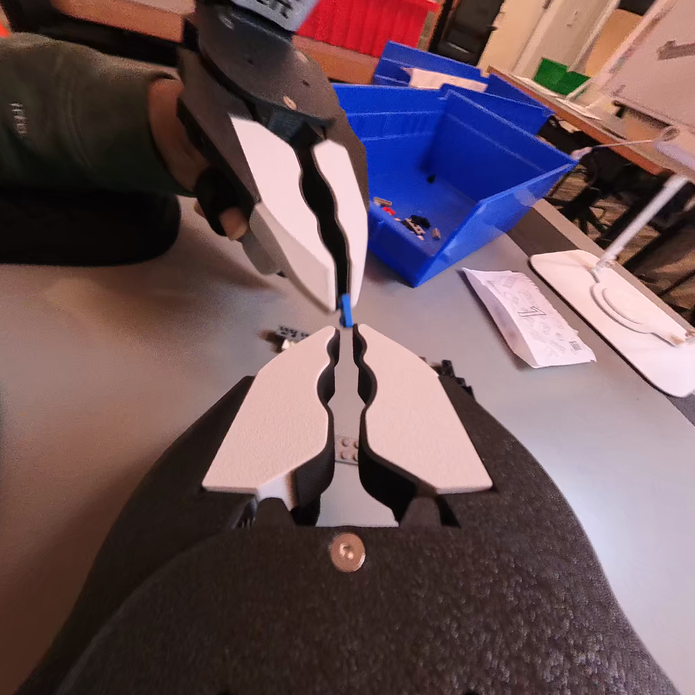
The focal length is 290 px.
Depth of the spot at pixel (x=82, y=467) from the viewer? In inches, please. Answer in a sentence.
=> The camera is separated from the spot at pixel (x=82, y=467) by 5.9 in.
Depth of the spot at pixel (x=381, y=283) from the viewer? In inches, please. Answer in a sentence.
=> The camera is separated from the spot at pixel (x=381, y=283) by 11.7 in.
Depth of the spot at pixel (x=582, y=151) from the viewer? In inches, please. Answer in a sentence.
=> The camera is separated from the spot at pixel (x=582, y=151) by 13.6 in.
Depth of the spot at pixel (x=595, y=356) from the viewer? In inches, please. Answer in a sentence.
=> The camera is separated from the spot at pixel (x=595, y=356) by 12.4 in.
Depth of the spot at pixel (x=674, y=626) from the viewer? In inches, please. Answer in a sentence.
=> The camera is separated from the spot at pixel (x=674, y=626) by 6.9 in.
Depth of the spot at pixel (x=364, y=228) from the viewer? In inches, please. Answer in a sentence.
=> The camera is separated from the spot at pixel (x=364, y=228) by 6.0 in.
